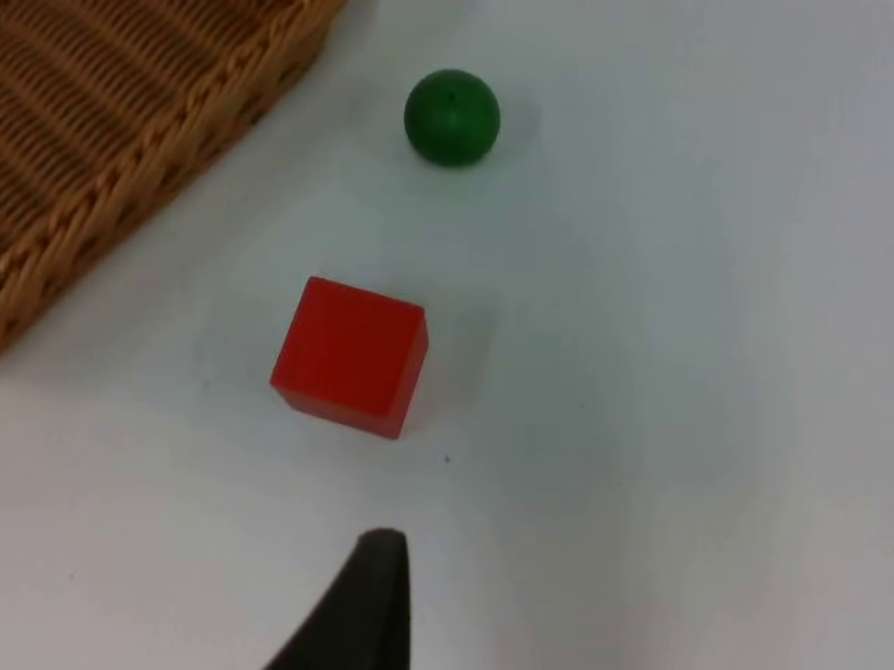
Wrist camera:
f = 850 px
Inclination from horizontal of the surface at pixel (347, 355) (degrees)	1
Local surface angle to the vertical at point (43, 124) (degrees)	89
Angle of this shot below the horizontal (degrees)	71
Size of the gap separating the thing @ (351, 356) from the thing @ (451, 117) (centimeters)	8.3
